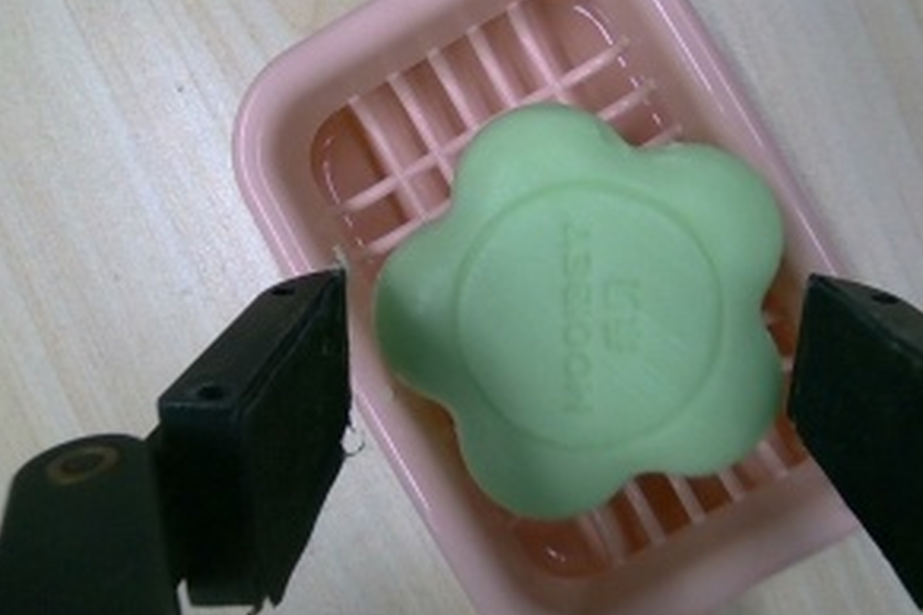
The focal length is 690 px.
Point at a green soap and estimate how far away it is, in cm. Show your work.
Position in the image: (566, 302)
Endpoints: (573, 512), (582, 113)
Apparent span = sqrt((582 - 573)^2 + (512 - 113)^2) = 399 px
True span ≈ 6.0 cm
Distance from the camera = focal length * true span / apparent span = 690 * 6.0 / 399 = 10.4 cm
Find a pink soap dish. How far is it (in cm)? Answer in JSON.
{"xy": [547, 17], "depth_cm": 13.6}
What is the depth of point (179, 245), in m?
0.156
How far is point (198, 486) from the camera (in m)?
0.065
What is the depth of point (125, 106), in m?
0.157
